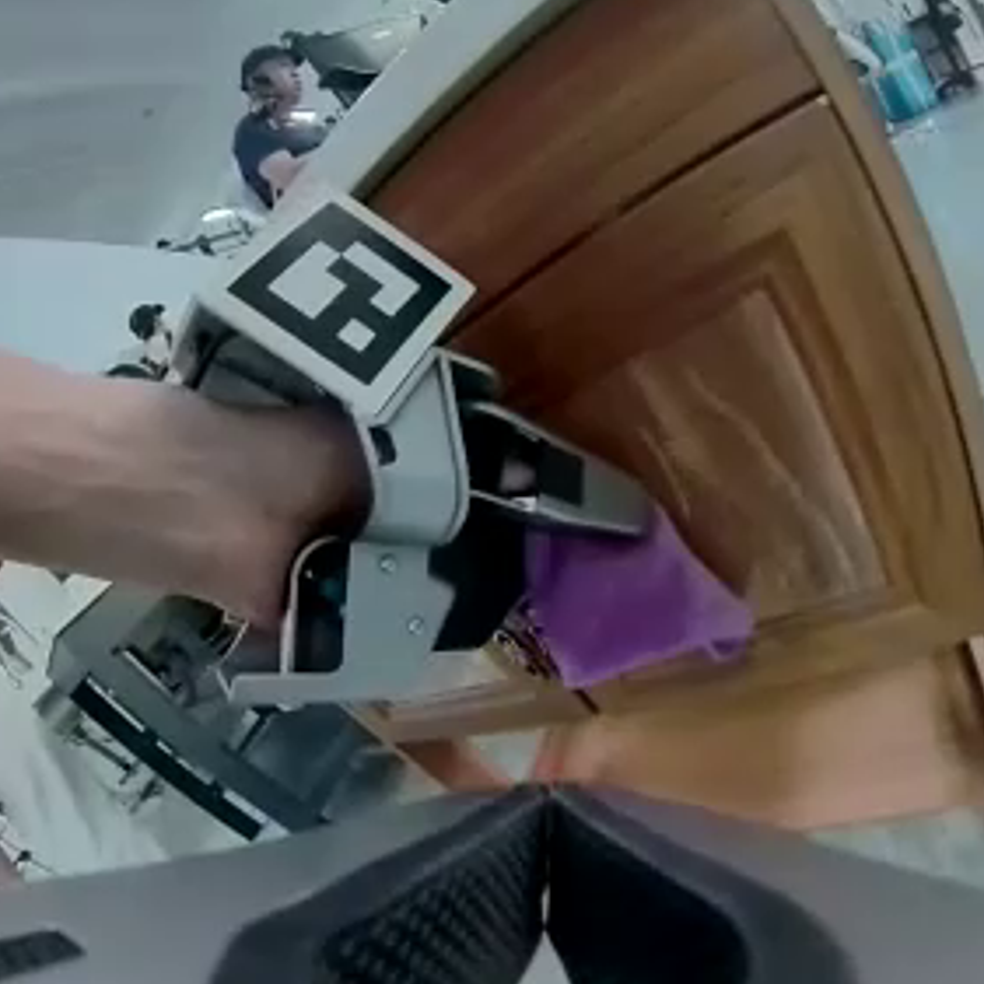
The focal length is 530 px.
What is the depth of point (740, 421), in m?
0.232
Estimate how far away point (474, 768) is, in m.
0.652
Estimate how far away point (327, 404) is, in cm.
16.1
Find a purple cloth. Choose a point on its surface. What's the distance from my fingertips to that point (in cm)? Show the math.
Where the fingertips would meet: at (511, 786), depth ≈ 10.7 cm
Purple cloth: at (618, 611), depth ≈ 22.9 cm
Forward = object depth - fingertip depth = 22.9 - 10.7 = 12.2 cm
Right of the fingertips ≈ 4.0 cm
Down from the fingertips ≈ -2.1 cm
Total distance = √(forward² + right² + down²) = √(12.2² + 4.0² + (-2.1)²) = 13.0 cm
